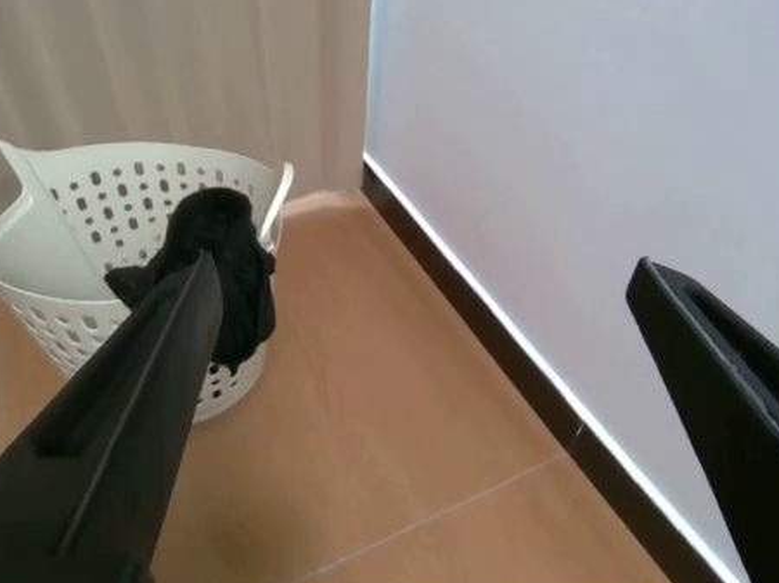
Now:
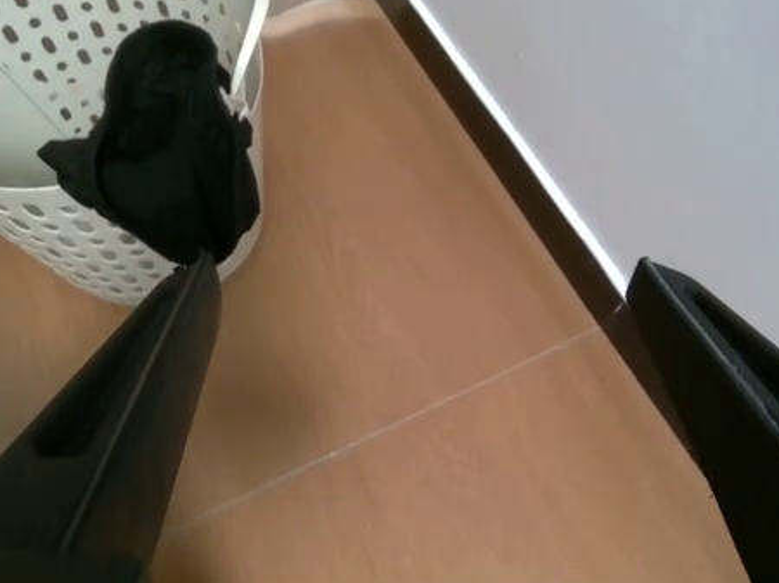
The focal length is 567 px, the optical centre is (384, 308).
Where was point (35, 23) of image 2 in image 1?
[102, 196]
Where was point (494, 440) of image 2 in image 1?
[476, 556]
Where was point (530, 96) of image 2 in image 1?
[492, 258]
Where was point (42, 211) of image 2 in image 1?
[96, 324]
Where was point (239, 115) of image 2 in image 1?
[267, 249]
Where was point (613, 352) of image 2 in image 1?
[581, 475]
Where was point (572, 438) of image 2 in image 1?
[549, 554]
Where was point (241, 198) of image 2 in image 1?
[263, 315]
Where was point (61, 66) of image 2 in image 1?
[114, 229]
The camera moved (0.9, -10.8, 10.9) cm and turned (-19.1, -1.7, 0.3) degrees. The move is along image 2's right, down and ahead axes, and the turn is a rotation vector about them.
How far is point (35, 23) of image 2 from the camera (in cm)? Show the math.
Match in image 1: (102, 196)
Lens distortion: small
Without the rotation = (102, 196) rotated by (19.1, 1.7, -0.3) degrees = (86, -18)
Shift in x = 86 - 35 = 51 px
Pixels from centre = 86 - 384 = -298 px
Depth = (focal length * move right - pixels from centre * move ahead) / shift = (567 * 0.9 - (-298) * 10.9) / 51 = (510.3 - (-3248.2)) / 51 = 3758.5 / 51 = 73.7 cm
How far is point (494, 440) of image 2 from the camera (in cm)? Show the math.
Match in image 1: (476, 556)
Lens distortion: small
Without the rotation = (476, 556) rotated by (19.1, 1.7, -0.3) degrees = (486, 353)
Shift in y = 353 - 440 = -87 px
Pixels from centre = 353 - 308 = 45 px
Depth = (focal length * move down - pixels from centre * move ahead) / shift = (567 * (-10.8) - 45 * 10.9) / (-87) = (-6123.6 - 490.5) / (-87) = -6614.1 / (-87) = 76.0 cm
